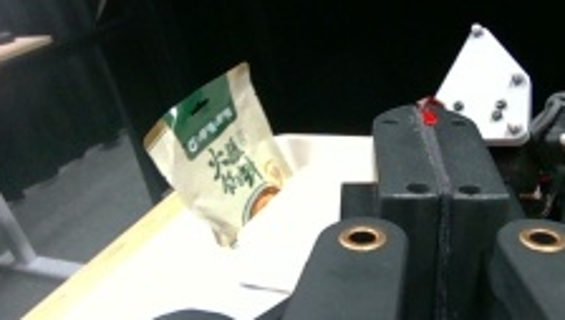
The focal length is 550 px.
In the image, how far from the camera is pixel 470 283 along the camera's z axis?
8.7cm

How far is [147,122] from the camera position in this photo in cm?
166.1

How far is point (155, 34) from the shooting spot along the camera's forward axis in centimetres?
152.3

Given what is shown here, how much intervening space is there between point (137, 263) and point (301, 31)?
852mm

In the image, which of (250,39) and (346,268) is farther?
(250,39)

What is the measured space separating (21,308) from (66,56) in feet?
2.720

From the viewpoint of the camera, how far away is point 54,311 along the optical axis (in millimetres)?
585

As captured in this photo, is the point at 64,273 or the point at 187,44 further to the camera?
the point at 64,273

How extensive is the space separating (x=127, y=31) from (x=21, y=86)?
1211mm

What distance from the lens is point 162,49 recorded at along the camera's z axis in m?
1.536

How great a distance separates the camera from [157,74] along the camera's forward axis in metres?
1.602

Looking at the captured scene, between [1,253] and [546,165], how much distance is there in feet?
7.355

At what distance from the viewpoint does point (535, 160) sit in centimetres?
24.4

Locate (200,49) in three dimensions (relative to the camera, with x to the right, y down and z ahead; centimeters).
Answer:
(-21.2, -30.0, 156.5)

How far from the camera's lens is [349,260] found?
0.237 ft

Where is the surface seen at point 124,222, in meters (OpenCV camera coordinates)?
(-0.567, 0.236, 2.157)

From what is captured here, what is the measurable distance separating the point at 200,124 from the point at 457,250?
16.90 inches

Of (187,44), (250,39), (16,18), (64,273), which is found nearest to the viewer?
(250,39)

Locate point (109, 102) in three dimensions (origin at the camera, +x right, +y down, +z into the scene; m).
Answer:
(-0.822, -0.280, 2.890)

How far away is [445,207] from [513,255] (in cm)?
1.8

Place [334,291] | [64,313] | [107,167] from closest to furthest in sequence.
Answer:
[334,291] < [64,313] < [107,167]

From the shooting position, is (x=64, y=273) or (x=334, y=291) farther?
(x=64, y=273)

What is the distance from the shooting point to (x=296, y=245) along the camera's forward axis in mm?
478
